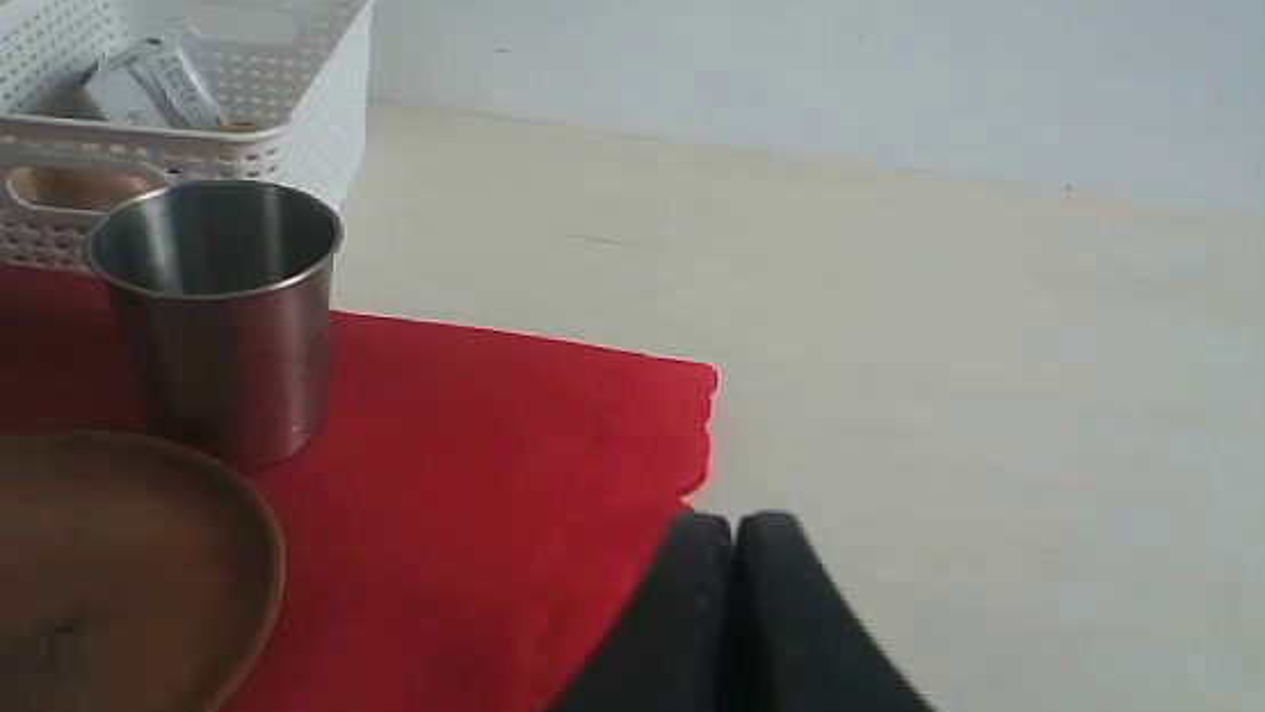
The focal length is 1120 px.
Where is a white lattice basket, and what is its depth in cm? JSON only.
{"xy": [277, 39], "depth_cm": 61.5}
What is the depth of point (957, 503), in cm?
43.7
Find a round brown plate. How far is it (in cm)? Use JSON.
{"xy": [140, 548], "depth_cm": 34.7}
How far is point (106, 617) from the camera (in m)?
0.325
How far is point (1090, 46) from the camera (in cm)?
65.3
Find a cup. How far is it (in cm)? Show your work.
Location: (215, 270)
Endpoints: (193, 443), (220, 182)
Apparent span = √((220 - 193)² + (443 - 182)²) = 262 px
Real span ≈ 9.3 cm
Depth = focal length · real span / apparent span = 1120 · 9.3 / 262 = 39.8 cm
